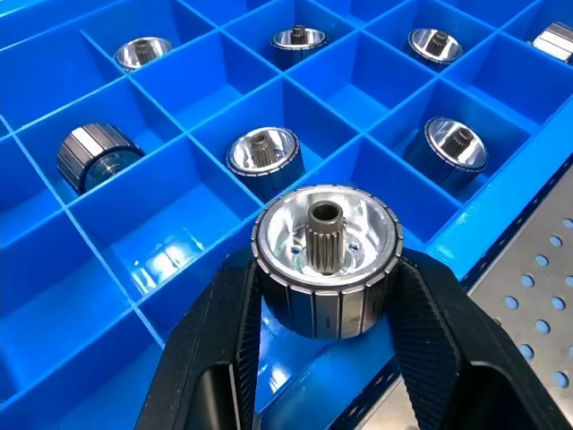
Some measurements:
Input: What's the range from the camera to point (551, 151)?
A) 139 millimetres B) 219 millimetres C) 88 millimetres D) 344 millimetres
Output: A
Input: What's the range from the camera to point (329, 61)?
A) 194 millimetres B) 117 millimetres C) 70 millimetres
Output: A
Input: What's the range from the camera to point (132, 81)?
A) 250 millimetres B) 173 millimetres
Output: B
